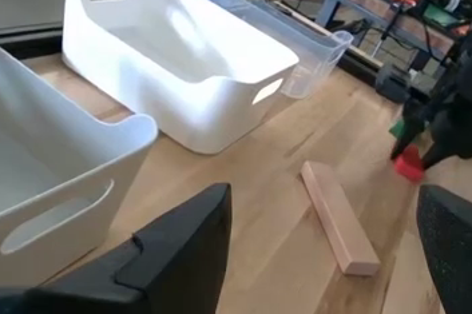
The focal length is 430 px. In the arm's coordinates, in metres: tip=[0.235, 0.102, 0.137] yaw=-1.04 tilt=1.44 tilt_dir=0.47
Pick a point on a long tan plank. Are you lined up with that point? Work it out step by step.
Long tan plank: pixel (340, 218)
Where the gripper would land, going straight down: below the picture
Offset right in the picture ≈ 0.094 m
Offset up in the picture ≈ 0.195 m
Picture right, in the arm's axes = (cos(yaw), sin(yaw)) = (cos(-1.04), sin(-1.04)) = (0.506, -0.862)
Picture up, in the arm's axes = (-sin(yaw), cos(yaw)) = (0.862, 0.506)
Move = offset right * picture right + offset up * picture up = 0.094 * (0.506, -0.862) + 0.195 * (0.862, 0.506) = (0.216, 0.018) m
Goal = tip + move = (0.235, 0.102) + (0.216, 0.018) = (0.451, 0.120) m
Distance to move = sqrt(0.216^2 + 0.018^2) = 0.217 m
Lined up (within 0.02 m)? 0.217 >= 0.02, so no
